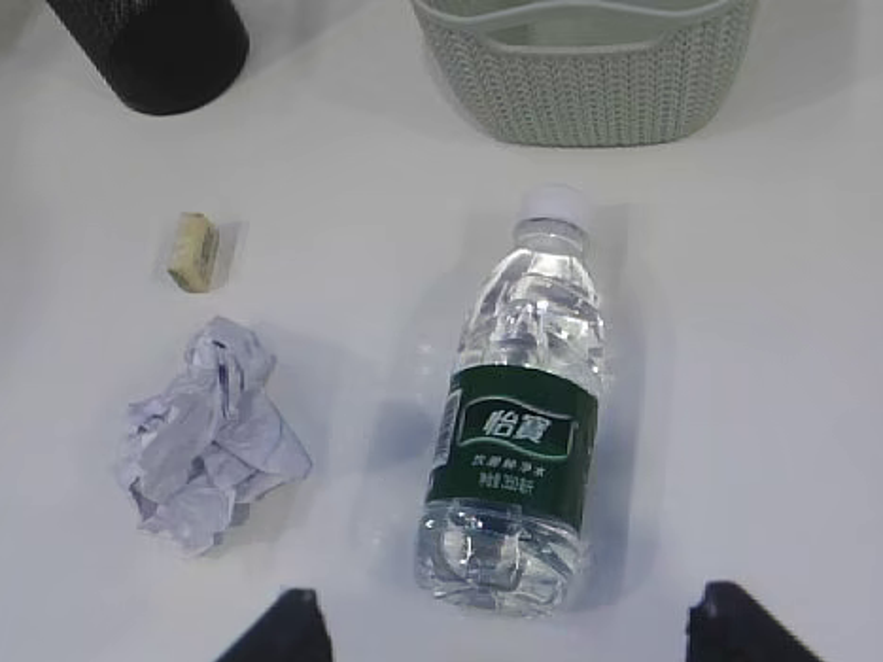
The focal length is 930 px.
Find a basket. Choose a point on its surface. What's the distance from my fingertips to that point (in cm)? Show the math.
Where the fingertips would meet: pixel (501, 614), depth ~ 12.1 cm
Basket: pixel (594, 78), depth ~ 38.9 cm
Forward = object depth - fingertip depth = 38.9 - 12.1 = 26.8 cm
Right of the fingertips ~ 3.6 cm
Down from the fingertips ~ -16.8 cm
Distance = sqrt(forward**2 + right**2 + down**2) = sqrt(26.8**2 + 3.6**2 + (-16.8)**2) = 31.8 cm
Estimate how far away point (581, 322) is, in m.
0.365
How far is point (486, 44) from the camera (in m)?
0.377
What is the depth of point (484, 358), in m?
0.353
